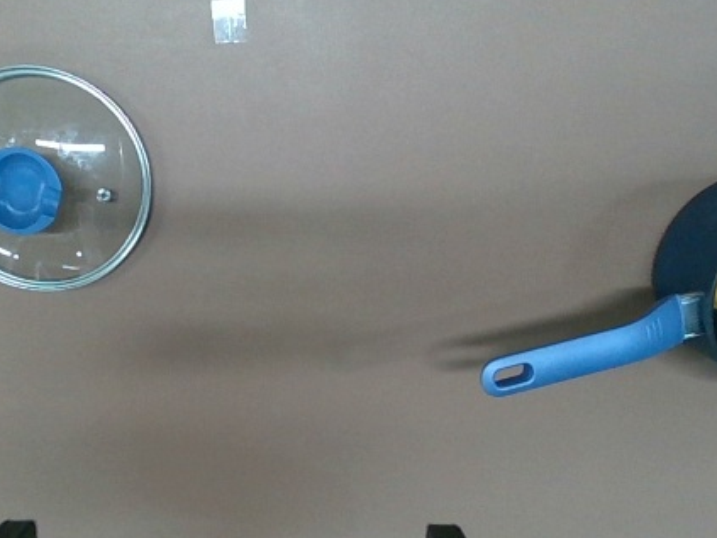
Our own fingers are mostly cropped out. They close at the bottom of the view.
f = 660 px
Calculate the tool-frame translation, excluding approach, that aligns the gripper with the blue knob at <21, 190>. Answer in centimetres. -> Left by 16.8 centimetres and up by 10.3 centimetres.
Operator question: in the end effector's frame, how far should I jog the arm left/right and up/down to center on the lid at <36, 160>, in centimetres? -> Left by 15.3 centimetres and up by 12.3 centimetres.
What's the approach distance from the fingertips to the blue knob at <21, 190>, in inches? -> 11.9 inches.
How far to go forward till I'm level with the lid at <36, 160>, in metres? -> 0.291 metres.
